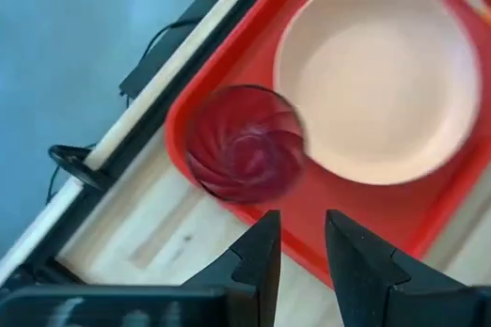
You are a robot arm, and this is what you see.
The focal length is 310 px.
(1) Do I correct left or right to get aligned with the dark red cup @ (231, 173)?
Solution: left
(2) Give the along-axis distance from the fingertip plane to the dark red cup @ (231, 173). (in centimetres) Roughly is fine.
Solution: 12
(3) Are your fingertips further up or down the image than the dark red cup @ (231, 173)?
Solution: down
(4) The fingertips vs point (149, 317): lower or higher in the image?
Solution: higher
